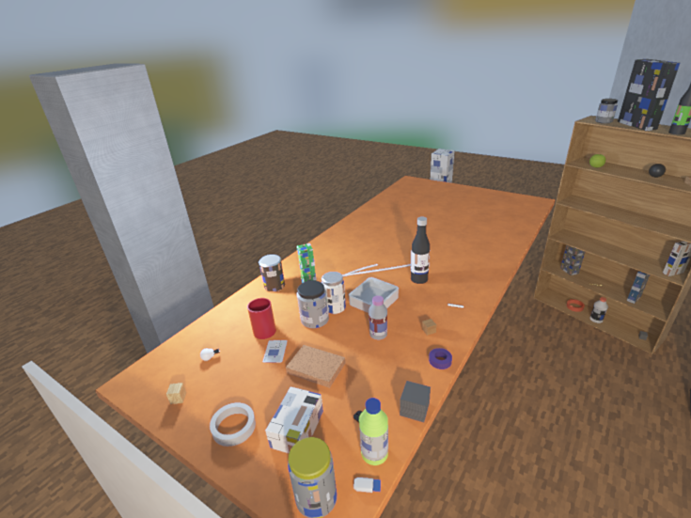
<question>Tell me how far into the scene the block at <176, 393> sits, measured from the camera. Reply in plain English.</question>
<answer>Relative to the camera, the block at <176, 393> sits at a depth of 987 mm.</answer>
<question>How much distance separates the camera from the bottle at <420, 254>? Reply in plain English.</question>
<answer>From where the picture was taken, the bottle at <420, 254> is about 1329 mm away.</answer>
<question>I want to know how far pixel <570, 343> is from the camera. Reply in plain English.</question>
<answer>Looking through the camera, pixel <570, 343> is about 2243 mm away.</answer>
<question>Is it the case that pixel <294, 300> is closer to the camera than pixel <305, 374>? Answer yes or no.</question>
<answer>no</answer>
